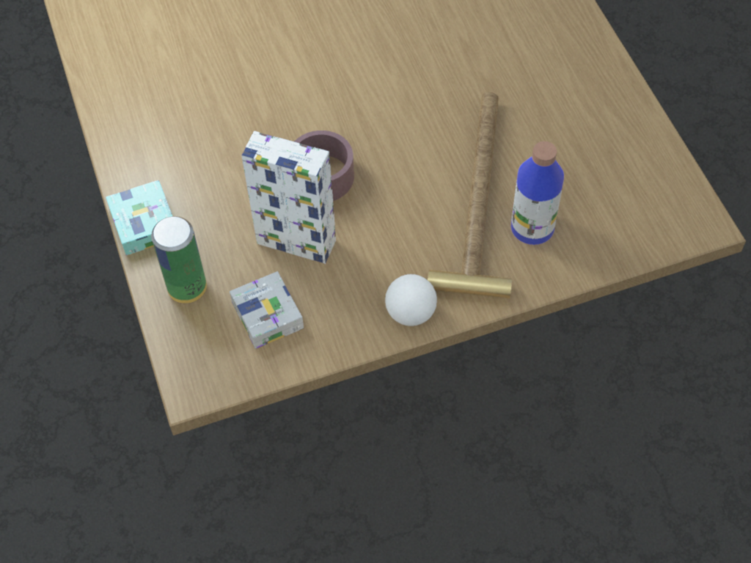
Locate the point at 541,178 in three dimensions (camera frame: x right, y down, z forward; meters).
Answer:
(0.212, -0.131, 1.574)

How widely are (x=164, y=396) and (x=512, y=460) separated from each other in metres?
0.993

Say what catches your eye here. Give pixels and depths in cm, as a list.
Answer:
- ball (411, 300): 156.9 cm
- box (138, 215): 168.6 cm

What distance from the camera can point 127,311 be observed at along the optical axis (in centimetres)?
257.8

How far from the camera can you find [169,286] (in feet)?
5.295

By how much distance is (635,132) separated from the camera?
1785mm

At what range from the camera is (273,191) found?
1.570m

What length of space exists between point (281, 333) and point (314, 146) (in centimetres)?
30.0

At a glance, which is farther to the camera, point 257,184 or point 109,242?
point 109,242

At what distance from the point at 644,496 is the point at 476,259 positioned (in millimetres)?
904

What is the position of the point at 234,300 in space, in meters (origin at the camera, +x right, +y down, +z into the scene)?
(-0.184, 0.024, 1.611)

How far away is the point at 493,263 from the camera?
167.0cm

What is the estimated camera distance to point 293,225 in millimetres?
1620

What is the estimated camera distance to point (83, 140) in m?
2.823

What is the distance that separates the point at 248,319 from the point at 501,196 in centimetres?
40.1

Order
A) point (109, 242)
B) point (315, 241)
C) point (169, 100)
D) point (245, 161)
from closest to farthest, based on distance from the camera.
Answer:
point (245, 161) → point (315, 241) → point (169, 100) → point (109, 242)

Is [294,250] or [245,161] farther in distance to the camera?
[294,250]

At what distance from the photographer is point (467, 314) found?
1.628m
